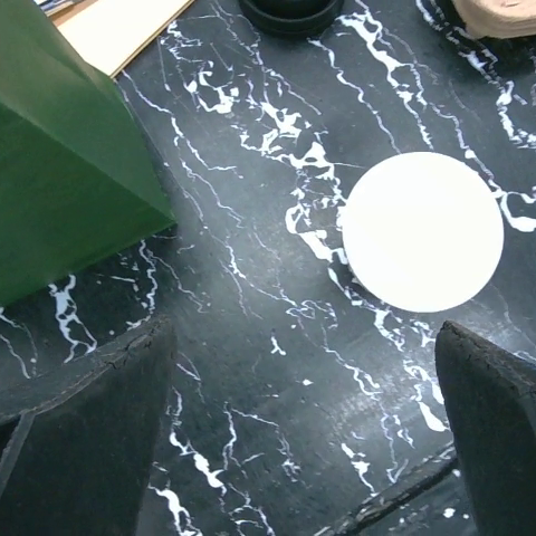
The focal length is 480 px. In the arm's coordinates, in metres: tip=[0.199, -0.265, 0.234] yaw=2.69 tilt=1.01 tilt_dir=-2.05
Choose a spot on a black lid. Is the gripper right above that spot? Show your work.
Black lid: at (302, 25)
Where the gripper would land: (295, 333)
Error right in the picture ≈ 0.004 m
Error up in the picture ≈ 0.237 m
Picture right, in the arm's axes = (cos(yaw), sin(yaw)) = (cos(2.69), sin(2.69)) = (-0.900, 0.436)
Picture up, in the arm's axes = (-sin(yaw), cos(yaw)) = (-0.436, -0.900)
Move = error right × picture right + error up × picture up = 0.004 × (-0.900, 0.436) + 0.237 × (-0.436, -0.900) = (-0.107, -0.212) m
New position = tip + move = (0.199, -0.265) + (-0.107, -0.212) = (0.092, -0.477) m
Distance to move = √((-0.107)² + (-0.212)²) = 0.237 m
Lined up (within 0.02 m)? 0.237 ≥ 0.02, so no
